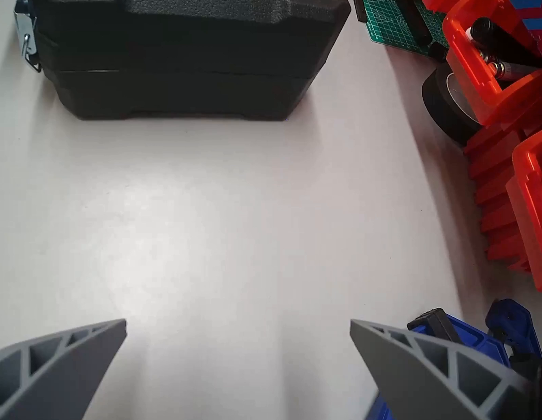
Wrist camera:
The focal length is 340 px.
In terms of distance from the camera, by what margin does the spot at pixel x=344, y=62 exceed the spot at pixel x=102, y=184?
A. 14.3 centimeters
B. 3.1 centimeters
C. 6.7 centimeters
A
